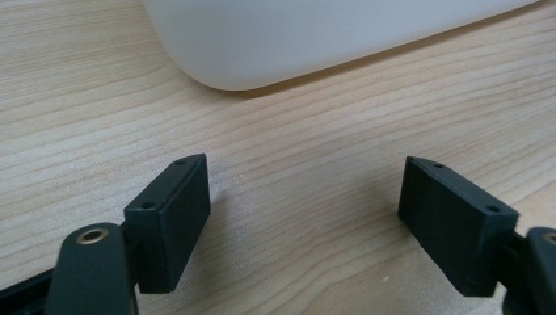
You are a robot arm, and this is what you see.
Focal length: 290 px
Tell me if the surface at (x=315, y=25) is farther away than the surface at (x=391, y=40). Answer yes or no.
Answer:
no
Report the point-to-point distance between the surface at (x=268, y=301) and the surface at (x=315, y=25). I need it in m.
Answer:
0.099
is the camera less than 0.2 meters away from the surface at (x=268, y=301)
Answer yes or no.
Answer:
yes
